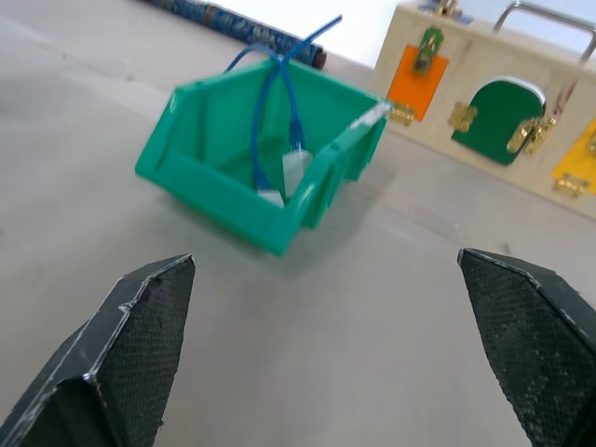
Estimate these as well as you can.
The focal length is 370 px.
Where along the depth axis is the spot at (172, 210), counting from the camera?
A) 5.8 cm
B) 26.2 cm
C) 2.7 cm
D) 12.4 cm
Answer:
B)
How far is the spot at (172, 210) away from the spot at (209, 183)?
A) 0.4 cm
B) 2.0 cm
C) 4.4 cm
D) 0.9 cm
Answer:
C)
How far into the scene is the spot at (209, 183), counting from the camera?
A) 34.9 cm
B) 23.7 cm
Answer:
B)
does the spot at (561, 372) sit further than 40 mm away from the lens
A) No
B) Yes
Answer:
B)
